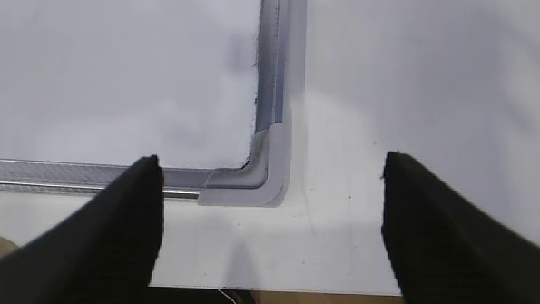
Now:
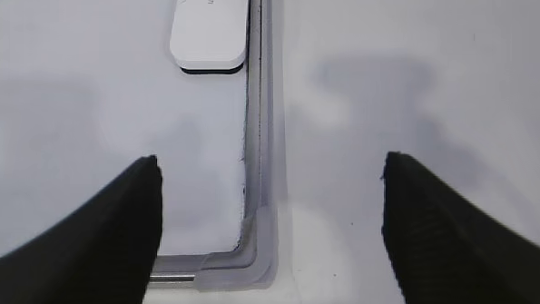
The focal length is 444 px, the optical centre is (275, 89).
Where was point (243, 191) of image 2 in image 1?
[255, 101]
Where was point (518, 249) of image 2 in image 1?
on the gripper
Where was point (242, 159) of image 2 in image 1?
[255, 64]
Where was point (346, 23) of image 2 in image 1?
out of view
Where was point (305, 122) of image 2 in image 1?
[331, 20]
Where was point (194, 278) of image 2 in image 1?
[199, 195]
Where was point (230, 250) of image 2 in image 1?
[239, 166]
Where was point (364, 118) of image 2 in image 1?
[402, 19]
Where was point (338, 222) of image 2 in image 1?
[358, 142]
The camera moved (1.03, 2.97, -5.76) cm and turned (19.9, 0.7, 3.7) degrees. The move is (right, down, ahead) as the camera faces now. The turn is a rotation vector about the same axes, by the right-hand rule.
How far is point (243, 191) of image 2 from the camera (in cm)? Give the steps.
Match in image 1: (255, 101)
Lens distortion: small
With the camera's turn undone = (255, 101) rotated by (-19.9, -0.7, -3.7) degrees = (254, 265)
Disparity in y = 265 − 191 = 74 px
Pixels from centre = 265 − 89 = 176 px
Depth = (focal length × move down − pixels from centre × move ahead) ÷ disparity = (444 × 2.97 − 176 × (-5.76)) ÷ 74 = (1318.68 − (-1013.76)) ÷ 74 = 2332.44 ÷ 74 = 31.5 cm
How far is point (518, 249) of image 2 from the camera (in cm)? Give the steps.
Match in image 1: it moves with the camera, so can't triangulate
Depth ≈ 7.6 cm
